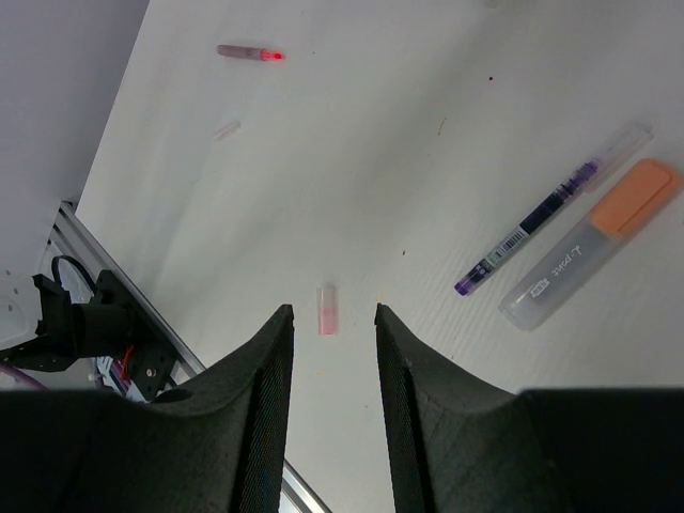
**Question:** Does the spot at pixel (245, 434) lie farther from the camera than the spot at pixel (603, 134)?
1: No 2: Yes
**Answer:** 1

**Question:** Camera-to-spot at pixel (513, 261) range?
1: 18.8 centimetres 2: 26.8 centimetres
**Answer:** 2

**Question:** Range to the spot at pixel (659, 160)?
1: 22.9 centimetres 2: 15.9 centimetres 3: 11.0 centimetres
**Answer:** 1

